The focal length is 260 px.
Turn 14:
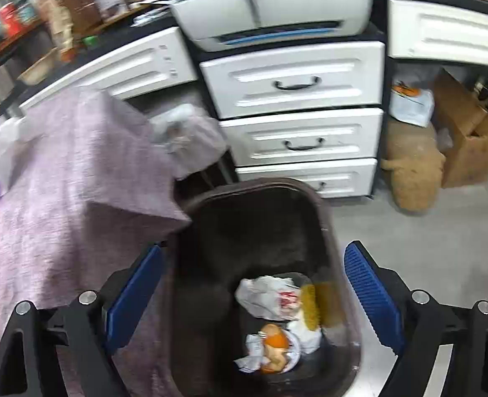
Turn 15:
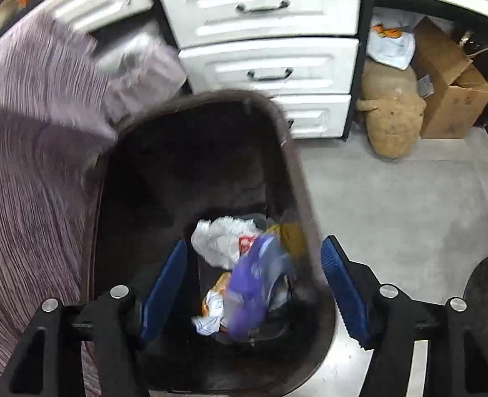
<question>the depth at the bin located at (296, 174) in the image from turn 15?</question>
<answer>I'd estimate 209 mm.</answer>
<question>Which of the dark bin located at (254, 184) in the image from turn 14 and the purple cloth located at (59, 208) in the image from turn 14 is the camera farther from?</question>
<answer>The more distant is the dark bin.</answer>
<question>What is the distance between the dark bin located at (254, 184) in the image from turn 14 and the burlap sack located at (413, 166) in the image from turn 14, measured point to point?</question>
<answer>About 613 mm, straight-line.</answer>
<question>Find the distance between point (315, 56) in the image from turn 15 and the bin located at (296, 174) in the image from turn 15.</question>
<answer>Roughly 464 mm.</answer>
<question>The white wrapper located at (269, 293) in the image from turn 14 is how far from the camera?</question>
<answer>Close to 501 mm.</answer>
